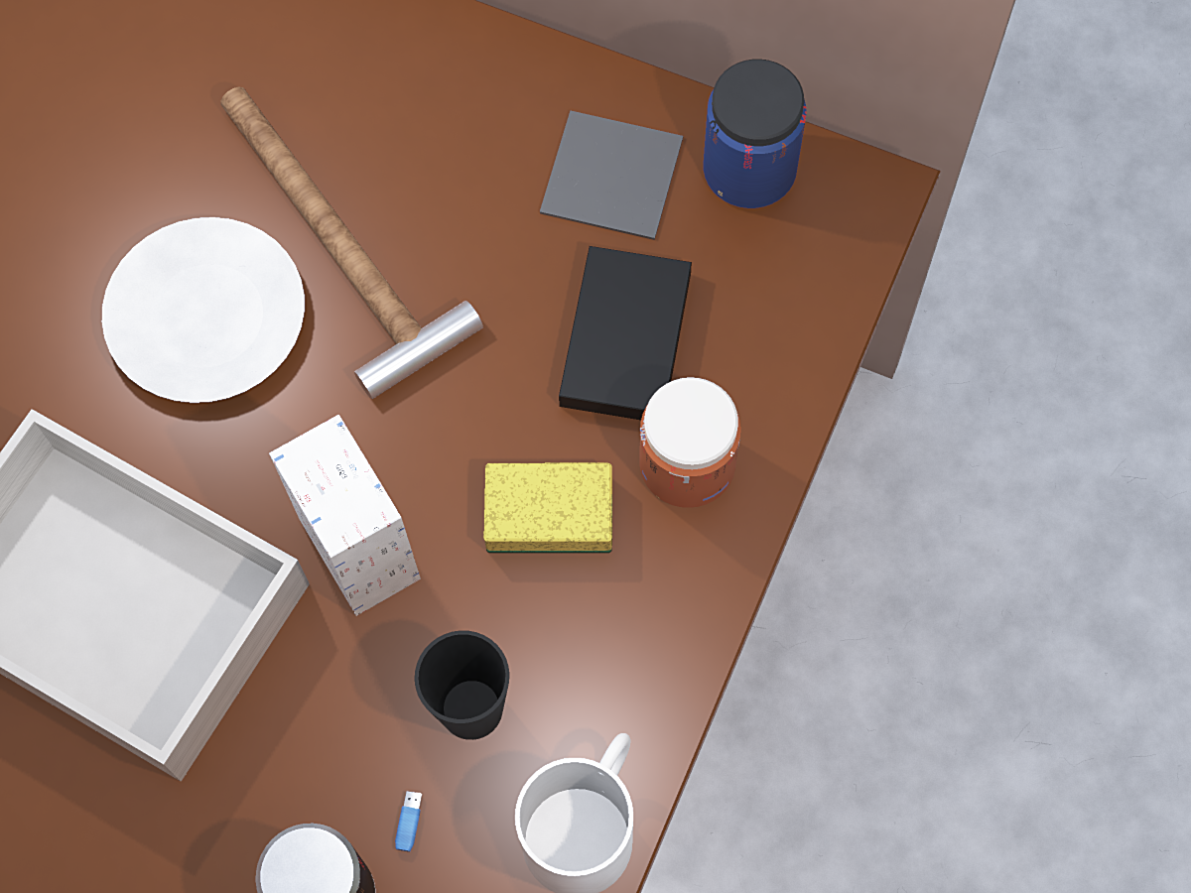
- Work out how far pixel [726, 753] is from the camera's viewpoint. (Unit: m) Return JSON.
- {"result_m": 2.23}
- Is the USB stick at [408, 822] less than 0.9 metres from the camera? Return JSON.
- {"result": false}
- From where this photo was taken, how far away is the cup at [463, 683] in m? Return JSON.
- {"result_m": 1.62}
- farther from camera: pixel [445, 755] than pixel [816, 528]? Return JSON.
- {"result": false}
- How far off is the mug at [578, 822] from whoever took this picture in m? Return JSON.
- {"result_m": 1.58}
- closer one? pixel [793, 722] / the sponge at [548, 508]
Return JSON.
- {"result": "sponge at [548, 508]"}
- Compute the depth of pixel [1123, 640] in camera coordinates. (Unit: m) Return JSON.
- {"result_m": 2.27}
